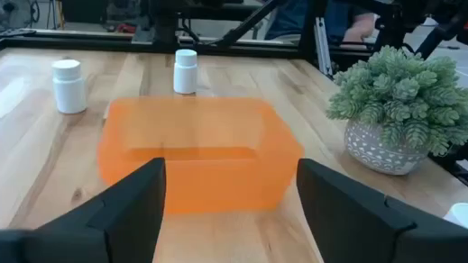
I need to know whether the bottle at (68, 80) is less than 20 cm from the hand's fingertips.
No
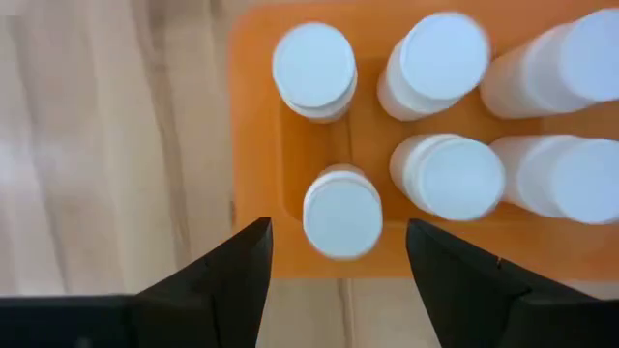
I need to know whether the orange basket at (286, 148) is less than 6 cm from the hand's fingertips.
No
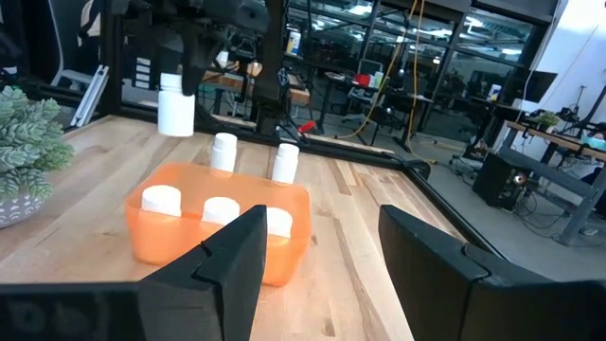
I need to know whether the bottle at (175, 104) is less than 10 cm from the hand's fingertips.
No
